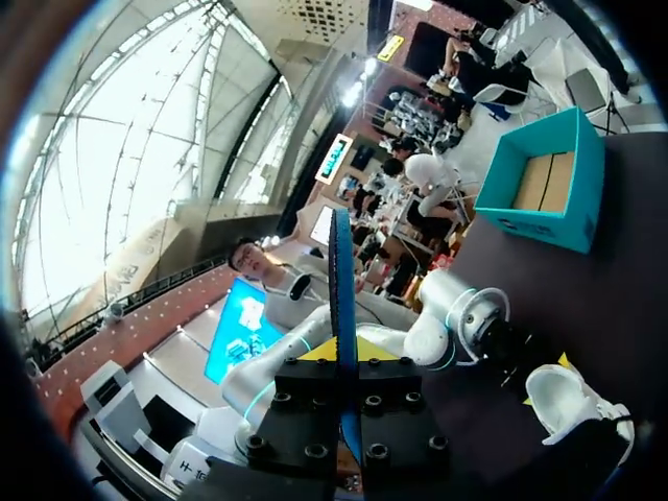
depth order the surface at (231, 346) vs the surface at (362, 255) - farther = The surface at (362, 255).
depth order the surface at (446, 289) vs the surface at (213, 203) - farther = The surface at (213, 203).
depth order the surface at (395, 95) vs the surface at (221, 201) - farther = The surface at (221, 201).
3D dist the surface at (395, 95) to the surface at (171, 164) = 4.9 m.
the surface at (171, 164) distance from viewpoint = 3.1 m.
